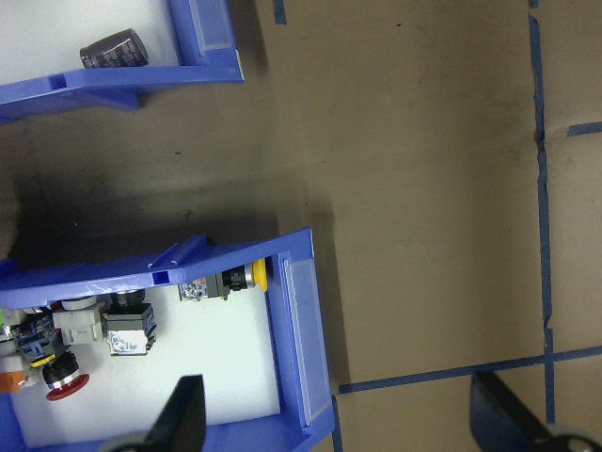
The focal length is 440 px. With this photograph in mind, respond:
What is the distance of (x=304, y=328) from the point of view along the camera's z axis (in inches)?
15.11

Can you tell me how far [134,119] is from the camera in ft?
1.345

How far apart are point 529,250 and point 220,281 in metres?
0.313

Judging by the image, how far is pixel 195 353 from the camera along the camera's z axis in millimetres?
429

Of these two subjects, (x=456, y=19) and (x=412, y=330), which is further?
(x=412, y=330)

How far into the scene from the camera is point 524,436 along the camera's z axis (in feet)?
0.358

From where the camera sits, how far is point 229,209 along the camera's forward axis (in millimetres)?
428

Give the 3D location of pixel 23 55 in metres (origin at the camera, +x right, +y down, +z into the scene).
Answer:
(-0.246, -0.149, 0.378)

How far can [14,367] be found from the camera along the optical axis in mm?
384

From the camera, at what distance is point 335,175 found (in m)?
0.426

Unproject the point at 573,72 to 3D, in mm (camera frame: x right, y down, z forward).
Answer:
(259, -148, 418)

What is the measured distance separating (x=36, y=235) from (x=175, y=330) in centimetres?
16.5

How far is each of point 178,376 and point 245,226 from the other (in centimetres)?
16.3

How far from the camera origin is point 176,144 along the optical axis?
1.363ft

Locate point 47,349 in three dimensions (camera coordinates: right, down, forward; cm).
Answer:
(-22.5, 10.9, 37.9)

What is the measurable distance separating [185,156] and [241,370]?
0.217 m

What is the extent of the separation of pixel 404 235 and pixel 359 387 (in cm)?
17.1

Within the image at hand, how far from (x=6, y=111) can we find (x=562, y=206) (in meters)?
0.510

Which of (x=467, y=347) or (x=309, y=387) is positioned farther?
(x=467, y=347)

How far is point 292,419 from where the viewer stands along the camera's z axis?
0.422m
